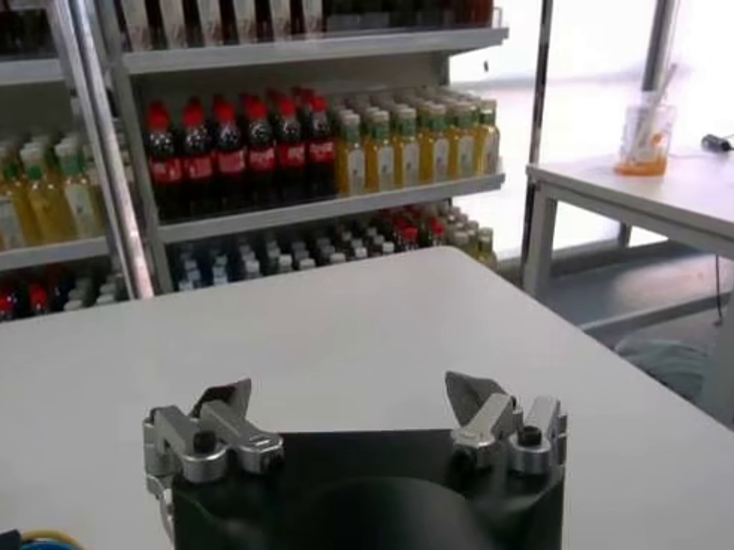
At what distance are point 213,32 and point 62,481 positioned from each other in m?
0.956

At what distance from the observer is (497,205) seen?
2.002 meters

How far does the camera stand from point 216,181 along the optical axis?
1.116 meters

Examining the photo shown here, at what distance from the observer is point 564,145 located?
83.76 inches

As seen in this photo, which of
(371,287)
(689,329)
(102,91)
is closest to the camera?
(371,287)

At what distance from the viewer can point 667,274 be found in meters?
2.355

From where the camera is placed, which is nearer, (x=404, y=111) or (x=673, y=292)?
(x=404, y=111)

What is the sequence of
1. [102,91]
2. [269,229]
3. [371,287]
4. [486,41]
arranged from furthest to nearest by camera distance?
[269,229] > [486,41] > [102,91] > [371,287]

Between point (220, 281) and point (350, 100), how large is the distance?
1.959 ft

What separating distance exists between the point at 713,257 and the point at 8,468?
2918 millimetres

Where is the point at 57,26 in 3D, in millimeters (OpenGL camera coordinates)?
(-524, 421, -807)

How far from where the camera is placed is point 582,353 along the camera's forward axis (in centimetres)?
47.6

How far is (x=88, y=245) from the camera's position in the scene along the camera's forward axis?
1.026 m

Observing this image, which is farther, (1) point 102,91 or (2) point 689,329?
(2) point 689,329

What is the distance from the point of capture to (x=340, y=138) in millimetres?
1191

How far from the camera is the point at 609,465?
0.352 m

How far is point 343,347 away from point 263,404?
10.8 cm

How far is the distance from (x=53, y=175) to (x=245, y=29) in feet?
1.684

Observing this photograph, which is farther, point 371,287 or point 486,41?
point 486,41

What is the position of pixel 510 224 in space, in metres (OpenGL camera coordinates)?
(0.582, 0.204, -2.060)

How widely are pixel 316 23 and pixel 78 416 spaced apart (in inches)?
38.14

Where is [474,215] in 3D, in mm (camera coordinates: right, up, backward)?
(416, 230, -1963)

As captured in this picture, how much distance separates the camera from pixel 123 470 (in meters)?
0.356
